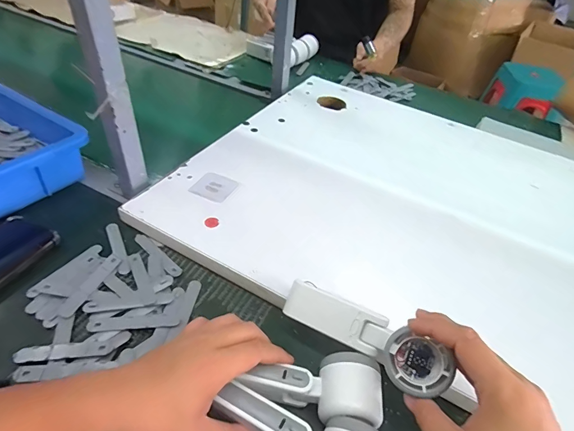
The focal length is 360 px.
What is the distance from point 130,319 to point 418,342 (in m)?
0.30

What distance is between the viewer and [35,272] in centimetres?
43.7

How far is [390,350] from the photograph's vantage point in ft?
1.06

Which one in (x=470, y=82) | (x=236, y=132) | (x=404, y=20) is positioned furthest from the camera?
(x=470, y=82)

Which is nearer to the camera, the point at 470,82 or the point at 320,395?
the point at 320,395

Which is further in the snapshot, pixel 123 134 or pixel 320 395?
pixel 123 134

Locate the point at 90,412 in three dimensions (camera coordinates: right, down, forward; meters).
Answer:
(-0.146, 0.146, 0.270)

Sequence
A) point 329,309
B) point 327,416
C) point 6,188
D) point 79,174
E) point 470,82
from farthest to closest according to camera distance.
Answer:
point 470,82, point 79,174, point 6,188, point 329,309, point 327,416

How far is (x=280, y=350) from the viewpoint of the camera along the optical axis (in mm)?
346

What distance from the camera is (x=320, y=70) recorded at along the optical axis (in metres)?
1.01

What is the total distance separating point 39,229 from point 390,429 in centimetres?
51.7

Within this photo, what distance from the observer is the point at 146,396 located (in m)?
0.28

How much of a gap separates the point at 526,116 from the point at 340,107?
0.49m

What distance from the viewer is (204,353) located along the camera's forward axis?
0.31 m

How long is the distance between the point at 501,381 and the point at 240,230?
36.0cm

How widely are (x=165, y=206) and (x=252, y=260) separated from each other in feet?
0.47

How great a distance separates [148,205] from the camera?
1.655ft

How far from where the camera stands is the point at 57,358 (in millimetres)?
363

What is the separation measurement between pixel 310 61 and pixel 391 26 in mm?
301

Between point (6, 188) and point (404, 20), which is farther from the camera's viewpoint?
point (404, 20)

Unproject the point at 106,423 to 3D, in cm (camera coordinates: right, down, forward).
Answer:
(-13.4, 15.5, 27.1)

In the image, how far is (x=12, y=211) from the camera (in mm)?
506

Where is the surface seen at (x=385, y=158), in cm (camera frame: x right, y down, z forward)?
(18.3, -10.6, 68.0)
